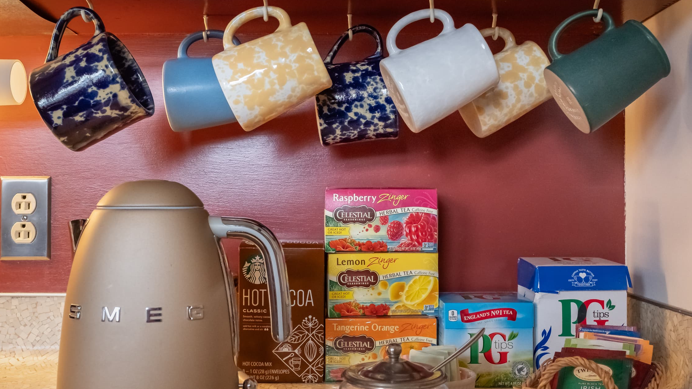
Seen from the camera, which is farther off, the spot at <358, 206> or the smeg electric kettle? the spot at <358, 206>
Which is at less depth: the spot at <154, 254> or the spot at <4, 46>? the spot at <154, 254>
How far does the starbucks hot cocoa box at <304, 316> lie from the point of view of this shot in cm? about 105.0 cm
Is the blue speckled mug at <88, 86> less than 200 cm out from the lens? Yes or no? yes
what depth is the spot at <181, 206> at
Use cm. about 85.1 cm
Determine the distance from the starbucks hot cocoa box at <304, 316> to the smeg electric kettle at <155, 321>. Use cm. about 26.5 cm
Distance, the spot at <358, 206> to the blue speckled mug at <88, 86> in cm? about 33.0 cm
